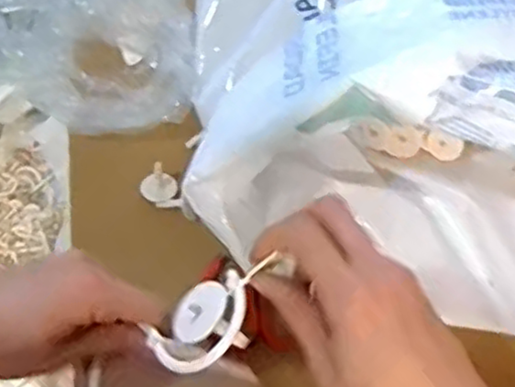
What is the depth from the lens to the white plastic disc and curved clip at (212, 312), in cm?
36.7
